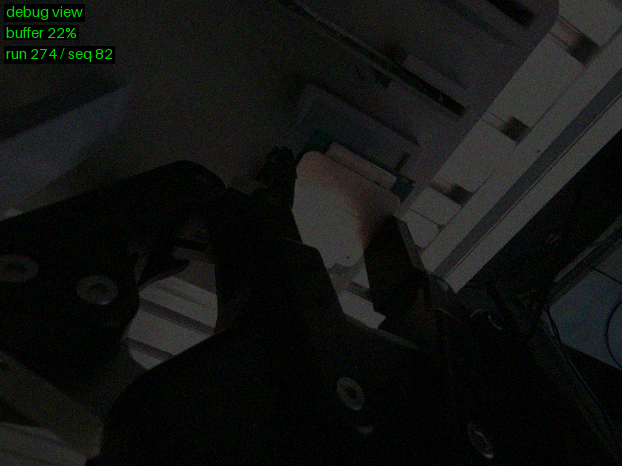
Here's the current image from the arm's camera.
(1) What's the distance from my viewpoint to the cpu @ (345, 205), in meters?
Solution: Around 0.150 m
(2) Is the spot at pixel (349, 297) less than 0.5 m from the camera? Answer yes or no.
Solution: Yes
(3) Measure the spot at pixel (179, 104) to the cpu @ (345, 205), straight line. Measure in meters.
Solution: Around 0.089 m
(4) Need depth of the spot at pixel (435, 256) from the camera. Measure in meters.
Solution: Around 0.219 m
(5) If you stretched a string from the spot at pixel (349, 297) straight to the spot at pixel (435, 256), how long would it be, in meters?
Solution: Around 0.057 m
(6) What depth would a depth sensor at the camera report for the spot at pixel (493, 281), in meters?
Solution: Around 1.113 m
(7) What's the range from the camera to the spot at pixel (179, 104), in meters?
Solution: Around 0.172 m
